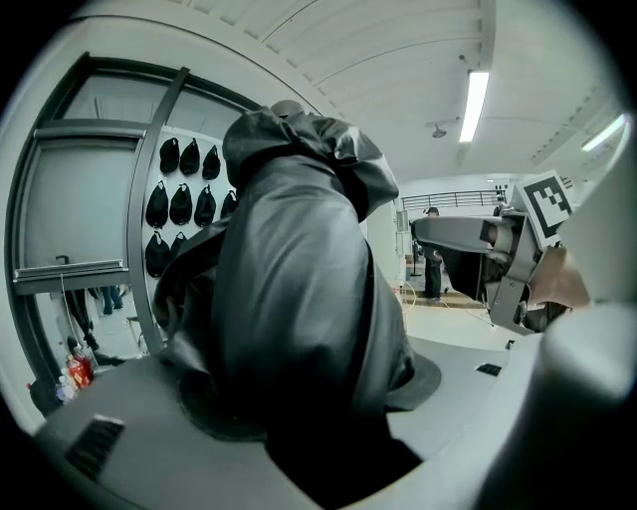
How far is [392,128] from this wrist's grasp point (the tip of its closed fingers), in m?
2.747

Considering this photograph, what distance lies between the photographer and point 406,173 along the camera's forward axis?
3.017 meters

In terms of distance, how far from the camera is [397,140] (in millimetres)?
1960

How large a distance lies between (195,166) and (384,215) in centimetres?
237.9

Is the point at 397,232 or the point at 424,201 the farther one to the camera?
the point at 424,201

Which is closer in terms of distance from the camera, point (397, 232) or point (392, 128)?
point (392, 128)

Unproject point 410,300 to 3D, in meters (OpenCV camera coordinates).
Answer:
(1.797, 0.862, 2.531)

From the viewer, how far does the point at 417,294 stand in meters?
2.677

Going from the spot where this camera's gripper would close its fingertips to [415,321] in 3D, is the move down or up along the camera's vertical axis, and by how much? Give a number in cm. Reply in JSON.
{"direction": "down", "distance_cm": 92.7}

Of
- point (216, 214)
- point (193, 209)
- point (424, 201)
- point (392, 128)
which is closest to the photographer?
point (193, 209)

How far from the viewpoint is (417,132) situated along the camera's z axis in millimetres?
1665

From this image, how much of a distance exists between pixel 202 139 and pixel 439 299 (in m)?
3.853

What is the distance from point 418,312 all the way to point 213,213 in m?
3.031

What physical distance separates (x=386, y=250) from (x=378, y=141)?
184.4 cm

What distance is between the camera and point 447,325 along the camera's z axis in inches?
62.35

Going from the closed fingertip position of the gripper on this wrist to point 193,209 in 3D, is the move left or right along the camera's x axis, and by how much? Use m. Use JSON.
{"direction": "left", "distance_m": 0.815}

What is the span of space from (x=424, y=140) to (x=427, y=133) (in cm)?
18.4

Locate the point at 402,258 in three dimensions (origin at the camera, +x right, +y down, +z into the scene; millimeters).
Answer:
(1812, 65, 2903)

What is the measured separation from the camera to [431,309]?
7.221 feet

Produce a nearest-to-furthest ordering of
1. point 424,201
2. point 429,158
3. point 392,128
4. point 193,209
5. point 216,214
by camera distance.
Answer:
point 193,209
point 216,214
point 392,128
point 429,158
point 424,201

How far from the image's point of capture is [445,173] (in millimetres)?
2690

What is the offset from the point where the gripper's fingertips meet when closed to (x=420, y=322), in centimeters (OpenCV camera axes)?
(151.2, 92.7, 171.8)

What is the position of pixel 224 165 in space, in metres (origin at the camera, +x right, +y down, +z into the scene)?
(-0.707, -0.688, 0.939)

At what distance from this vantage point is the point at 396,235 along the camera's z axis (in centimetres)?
240.4

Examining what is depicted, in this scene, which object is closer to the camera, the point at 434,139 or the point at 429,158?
the point at 434,139

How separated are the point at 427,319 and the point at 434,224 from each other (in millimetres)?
2562

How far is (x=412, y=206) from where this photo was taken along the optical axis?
19.071 ft
